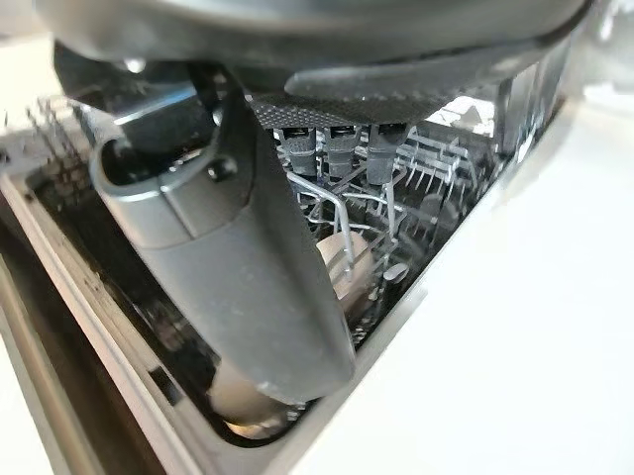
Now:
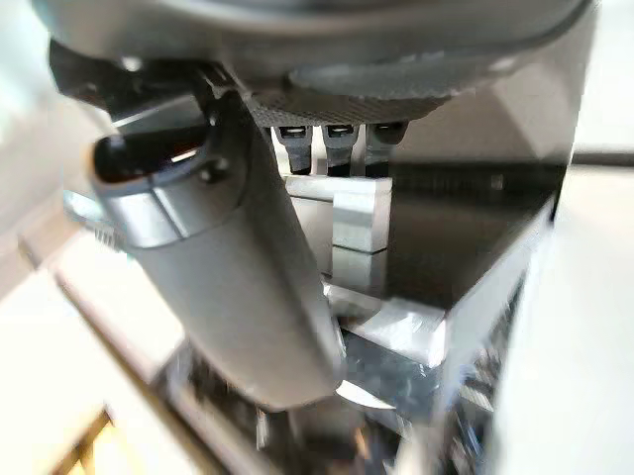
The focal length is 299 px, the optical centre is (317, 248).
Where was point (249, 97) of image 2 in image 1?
on the gripper
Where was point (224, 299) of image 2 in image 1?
moved
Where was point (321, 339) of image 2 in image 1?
on the gripper
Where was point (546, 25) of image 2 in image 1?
on the gripper
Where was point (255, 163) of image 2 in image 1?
on the gripper
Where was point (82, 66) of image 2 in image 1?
on the gripper
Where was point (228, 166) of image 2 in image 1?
on the gripper
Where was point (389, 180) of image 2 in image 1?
moved
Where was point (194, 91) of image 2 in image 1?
on the gripper
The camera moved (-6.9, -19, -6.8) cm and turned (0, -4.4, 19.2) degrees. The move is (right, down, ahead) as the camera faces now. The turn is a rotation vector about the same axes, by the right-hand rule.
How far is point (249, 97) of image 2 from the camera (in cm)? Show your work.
Match in image 1: it moves with the camera, so can't triangulate
Depth ≈ 6.2 cm
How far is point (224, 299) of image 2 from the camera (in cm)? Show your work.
Match in image 1: it moved, so can't triangulate
Depth ≈ 6.4 cm
